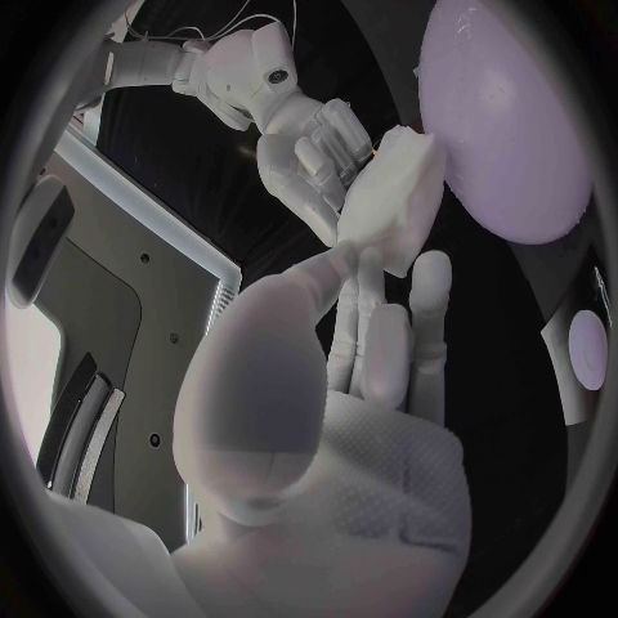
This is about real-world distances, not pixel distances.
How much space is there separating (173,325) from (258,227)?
0.852 metres

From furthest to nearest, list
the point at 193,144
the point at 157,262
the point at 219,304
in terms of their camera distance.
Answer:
the point at 219,304 → the point at 157,262 → the point at 193,144

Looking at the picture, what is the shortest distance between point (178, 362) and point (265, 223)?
3.356 feet

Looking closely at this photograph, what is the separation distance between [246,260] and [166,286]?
2.304 feet

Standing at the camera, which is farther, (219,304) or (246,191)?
(219,304)

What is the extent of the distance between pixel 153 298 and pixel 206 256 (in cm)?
52.7

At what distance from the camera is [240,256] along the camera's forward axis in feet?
4.844

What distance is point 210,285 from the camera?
132.1 cm

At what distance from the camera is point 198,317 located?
1205 millimetres

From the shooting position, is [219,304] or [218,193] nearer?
[218,193]

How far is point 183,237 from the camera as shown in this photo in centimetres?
114.8

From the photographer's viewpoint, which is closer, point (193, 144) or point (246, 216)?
point (193, 144)

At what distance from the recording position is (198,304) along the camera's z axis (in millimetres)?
1220

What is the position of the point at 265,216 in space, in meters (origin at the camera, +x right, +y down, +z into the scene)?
(-0.316, -0.522, 1.132)

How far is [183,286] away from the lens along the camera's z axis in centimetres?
112.8

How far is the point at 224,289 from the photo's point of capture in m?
1.416

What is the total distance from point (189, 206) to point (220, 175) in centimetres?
40.2

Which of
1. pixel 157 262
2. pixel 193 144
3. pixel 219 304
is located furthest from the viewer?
pixel 219 304

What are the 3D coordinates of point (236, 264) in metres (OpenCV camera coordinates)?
(-0.700, -0.342, 1.527)

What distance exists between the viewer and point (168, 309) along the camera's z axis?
3.306 feet

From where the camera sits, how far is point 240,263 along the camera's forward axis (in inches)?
60.55

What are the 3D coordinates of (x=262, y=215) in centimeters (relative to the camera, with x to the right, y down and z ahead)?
(-34.2, -52.9, 112.4)

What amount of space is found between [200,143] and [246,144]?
0.292 m
